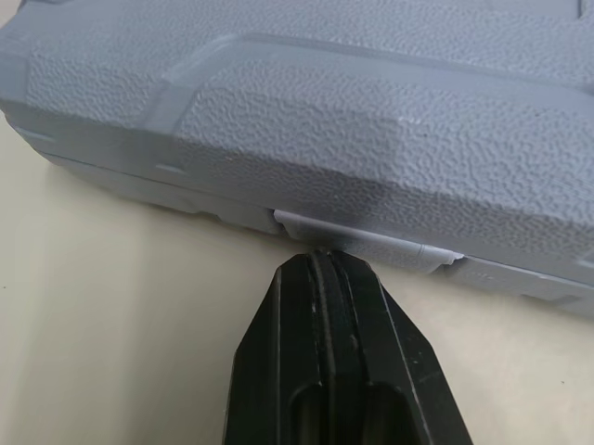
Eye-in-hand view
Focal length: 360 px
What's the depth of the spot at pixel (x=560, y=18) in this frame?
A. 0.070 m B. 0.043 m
A. 0.070 m
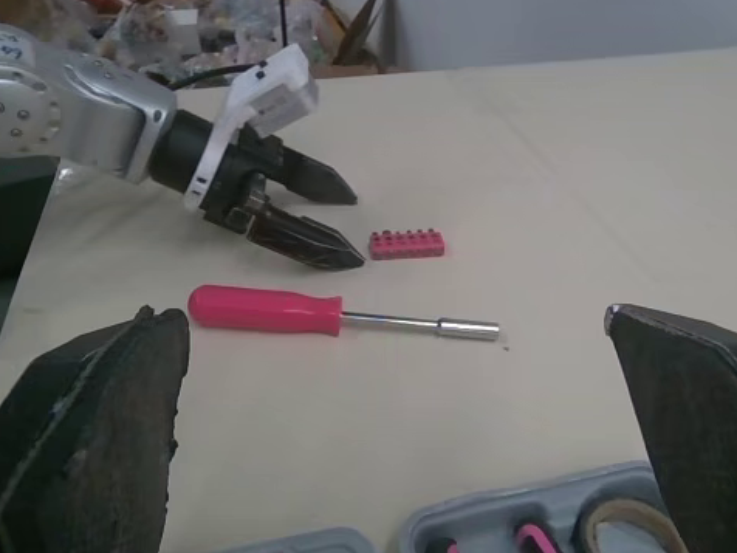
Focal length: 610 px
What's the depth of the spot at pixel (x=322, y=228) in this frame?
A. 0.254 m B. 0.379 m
B. 0.379 m
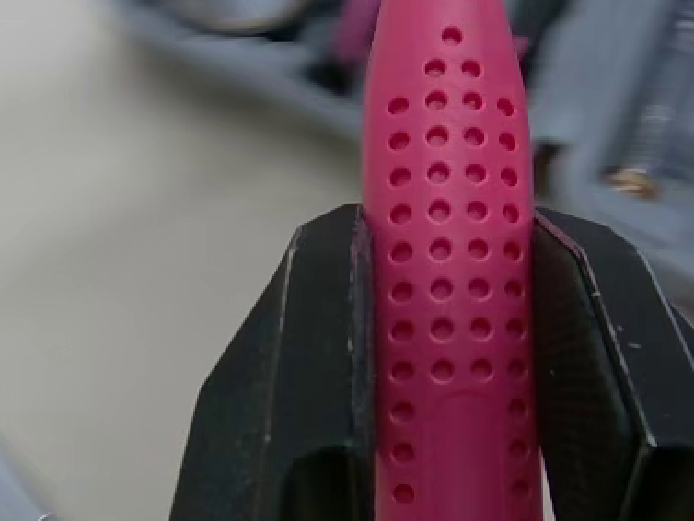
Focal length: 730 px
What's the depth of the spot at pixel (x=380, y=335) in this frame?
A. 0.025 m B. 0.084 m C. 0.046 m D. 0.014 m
B. 0.084 m
